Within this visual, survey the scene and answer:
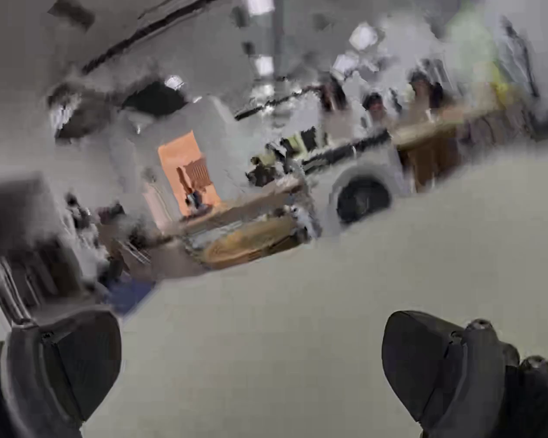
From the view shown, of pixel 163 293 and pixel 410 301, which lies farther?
pixel 163 293

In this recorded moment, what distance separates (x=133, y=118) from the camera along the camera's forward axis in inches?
221.27

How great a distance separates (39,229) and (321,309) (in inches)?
218.51

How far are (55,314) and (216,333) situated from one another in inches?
141.88

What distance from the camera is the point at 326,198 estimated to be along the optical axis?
1.37 m

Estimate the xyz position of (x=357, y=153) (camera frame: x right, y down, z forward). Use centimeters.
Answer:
(47.5, -35.4, 130.9)

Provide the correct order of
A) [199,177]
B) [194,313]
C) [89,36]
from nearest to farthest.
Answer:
1. [194,313]
2. [89,36]
3. [199,177]

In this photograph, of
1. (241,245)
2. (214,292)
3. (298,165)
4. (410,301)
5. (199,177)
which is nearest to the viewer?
(410,301)

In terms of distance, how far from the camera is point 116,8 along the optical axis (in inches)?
109.03

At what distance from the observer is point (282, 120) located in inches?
314.18

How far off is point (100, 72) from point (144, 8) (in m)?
2.21

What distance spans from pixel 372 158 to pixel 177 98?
17.641ft

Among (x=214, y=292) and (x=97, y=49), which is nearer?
(x=214, y=292)

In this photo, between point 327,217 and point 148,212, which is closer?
point 327,217

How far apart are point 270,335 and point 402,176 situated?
4.180 ft

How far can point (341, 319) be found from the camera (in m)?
0.46

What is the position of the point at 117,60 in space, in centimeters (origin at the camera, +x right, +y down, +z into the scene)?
(-413.2, -419.9, 479.5)

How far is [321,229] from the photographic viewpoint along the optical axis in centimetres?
142.8

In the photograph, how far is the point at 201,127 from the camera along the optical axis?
19.173ft

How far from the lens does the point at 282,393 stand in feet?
1.05

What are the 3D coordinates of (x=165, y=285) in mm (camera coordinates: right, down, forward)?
(-443, 286, 947)

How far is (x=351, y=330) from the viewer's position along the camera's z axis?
1.356 feet

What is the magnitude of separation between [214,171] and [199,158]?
0.66 meters
